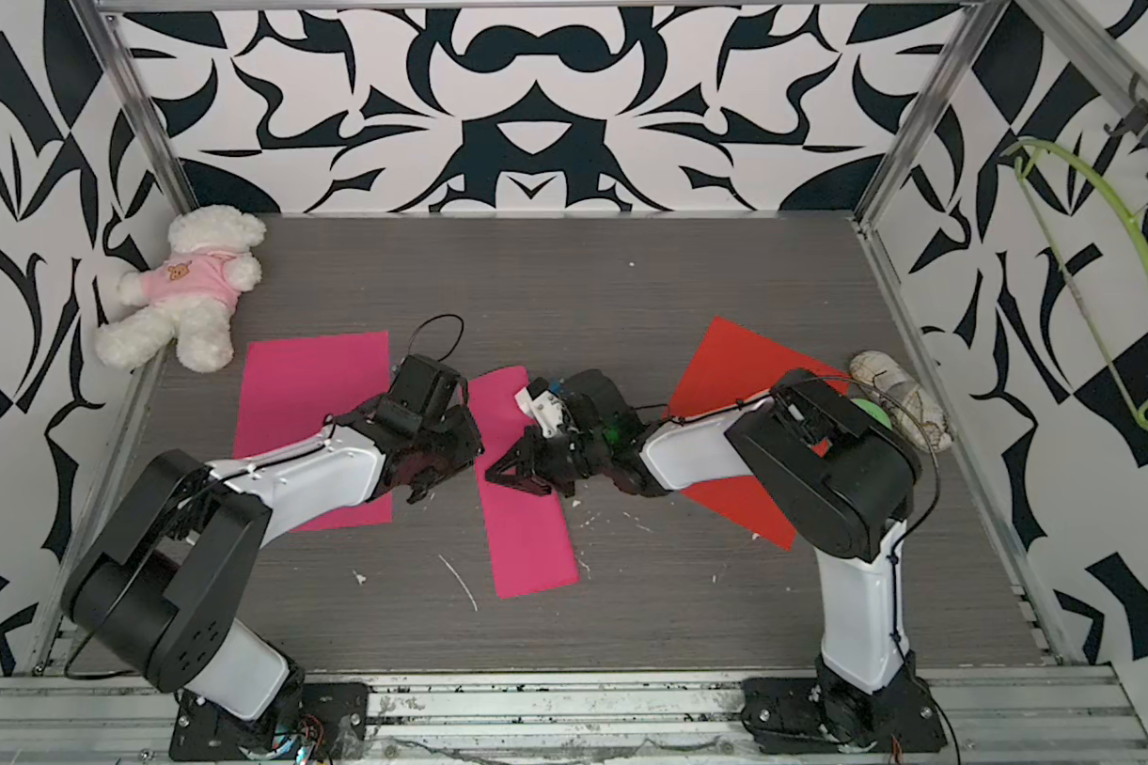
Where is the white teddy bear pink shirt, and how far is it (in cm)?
(189, 302), 101.5 cm
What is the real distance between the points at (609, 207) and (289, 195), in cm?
56.3
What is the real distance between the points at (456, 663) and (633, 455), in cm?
31.5
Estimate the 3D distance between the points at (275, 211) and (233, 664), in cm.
83.3
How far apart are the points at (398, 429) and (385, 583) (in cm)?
24.7
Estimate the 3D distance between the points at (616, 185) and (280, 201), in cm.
58.5
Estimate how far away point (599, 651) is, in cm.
80.5
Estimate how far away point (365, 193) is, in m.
1.232
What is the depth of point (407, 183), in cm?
122.5
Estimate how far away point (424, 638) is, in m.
0.817
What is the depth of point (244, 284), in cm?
103.4
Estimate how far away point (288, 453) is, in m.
0.568
